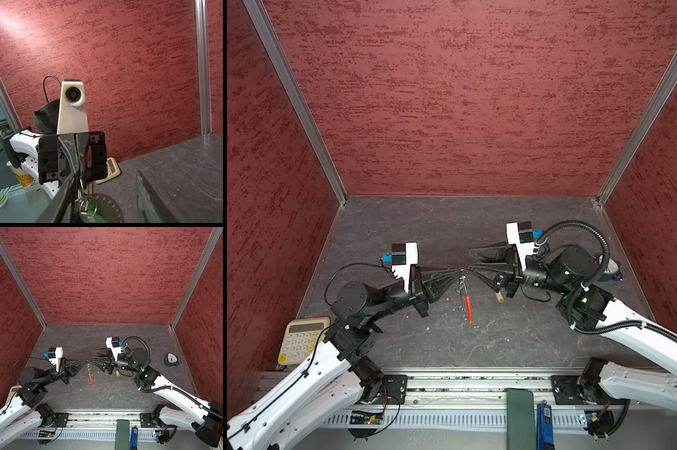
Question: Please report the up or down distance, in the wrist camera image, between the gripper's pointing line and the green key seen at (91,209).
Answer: Down 4.2 cm.

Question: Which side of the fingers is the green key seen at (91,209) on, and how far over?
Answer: Left 1.0 cm.

